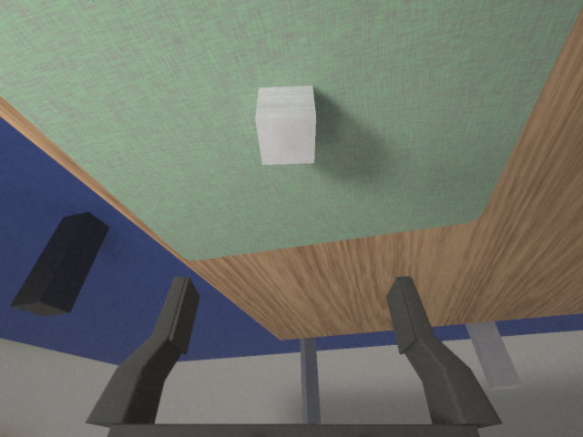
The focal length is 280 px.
Please compare the surface at <392, 274> and the block at <286, 125> and say which is nearer to the camera.
(A) the block at <286, 125>
(B) the surface at <392, 274>
=> A
i need the depth for the surface at <332, 98>
(A) 144mm
(B) 223mm
(C) 344mm
(D) 531mm
=> B
Tell me how far it is between the surface at <416, 183> and the block at <286, 125>.
(A) 176mm
(B) 113mm
(C) 73mm
(D) 47mm
=> A
Roughly how far is the surface at <44, 47> from the surface at <392, 274> in the actual scene?
(A) 491mm
(B) 785mm
=> A
camera to the surface at <432, 108> distance pls
(A) 736mm
(B) 412mm
(C) 129mm
(D) 231mm
=> D
From the camera's point of view, is the surface at <416, 183> or the surface at <281, 101> farther away?
(A) the surface at <281, 101>
(B) the surface at <416, 183>
=> B
From this vantage point, how far off is the surface at <56, 30>?
(A) 388mm
(B) 182mm
=> B
distance from camera to the surface at <44, 47>?
(A) 191mm
(B) 94mm
=> A
